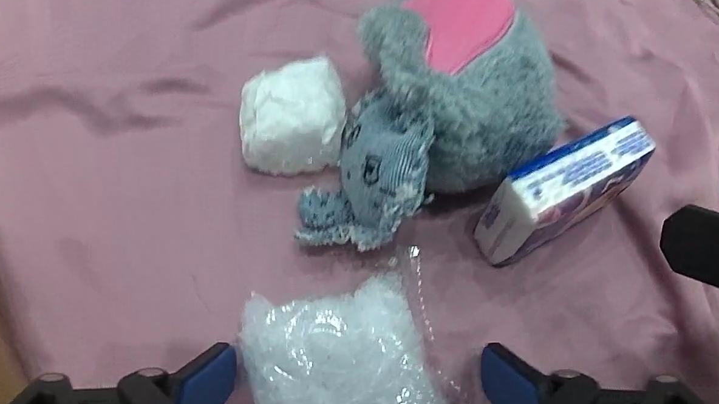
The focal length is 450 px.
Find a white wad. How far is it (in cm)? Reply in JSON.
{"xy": [292, 121], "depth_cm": 16.6}
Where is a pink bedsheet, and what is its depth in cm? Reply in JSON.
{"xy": [91, 36], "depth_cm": 20.6}
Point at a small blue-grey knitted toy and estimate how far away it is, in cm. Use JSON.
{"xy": [373, 176], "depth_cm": 14.3}
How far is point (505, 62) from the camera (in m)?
0.136
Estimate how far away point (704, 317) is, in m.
0.165
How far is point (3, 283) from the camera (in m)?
0.156
